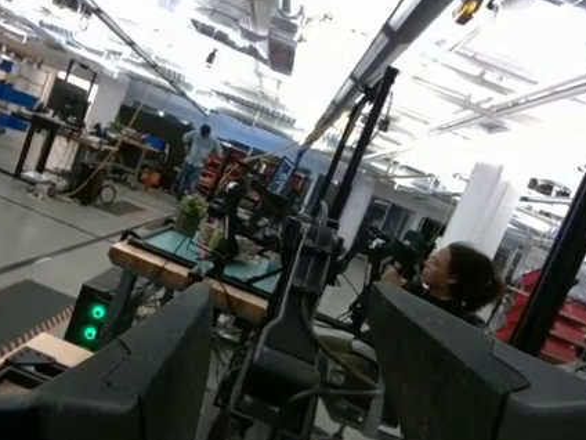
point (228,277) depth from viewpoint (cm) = 189
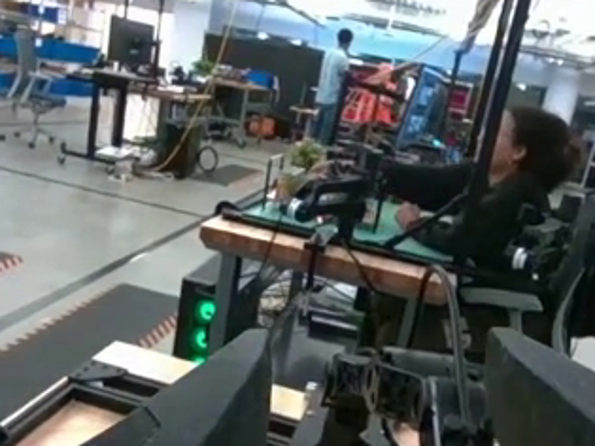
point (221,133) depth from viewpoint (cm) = 627
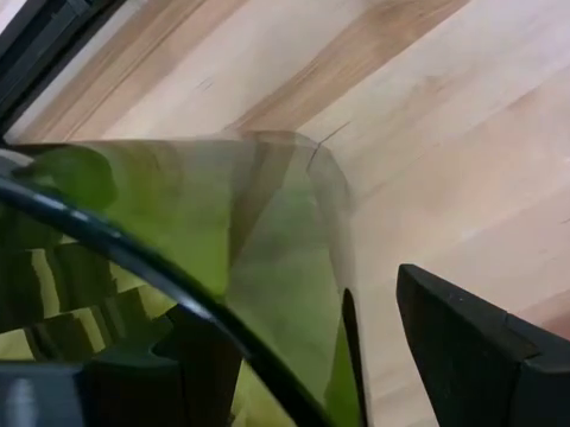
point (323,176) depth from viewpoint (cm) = 19
